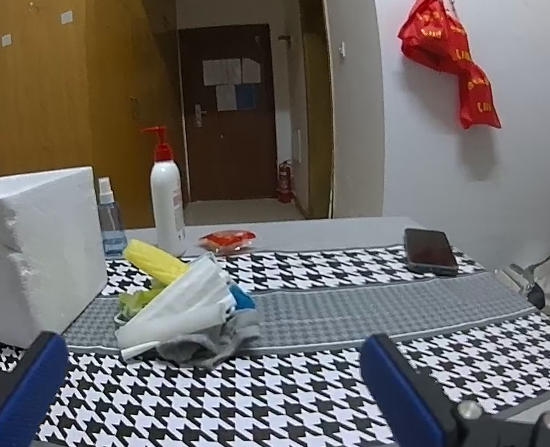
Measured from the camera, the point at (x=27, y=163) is 138 centimeters away.
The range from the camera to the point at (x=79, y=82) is 131 centimeters.
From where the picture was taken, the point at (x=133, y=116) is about 201 centimeters away.
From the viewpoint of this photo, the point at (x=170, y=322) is 30 centimeters away.
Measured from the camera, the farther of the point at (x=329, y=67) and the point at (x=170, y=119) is the point at (x=170, y=119).
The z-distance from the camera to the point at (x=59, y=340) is 9 centimeters.
